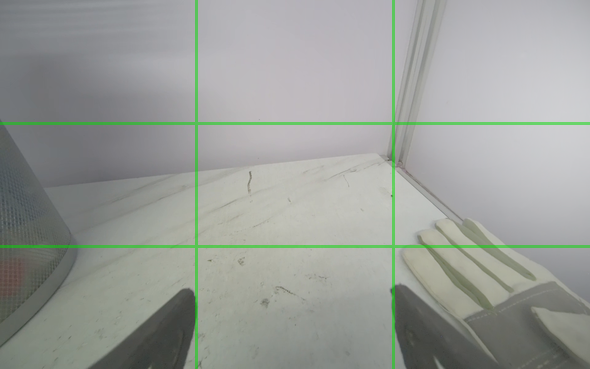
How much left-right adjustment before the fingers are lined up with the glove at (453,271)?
Roughly 6.5 in to the right for the glove at (453,271).
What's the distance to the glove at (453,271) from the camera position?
That's 8.3 in.
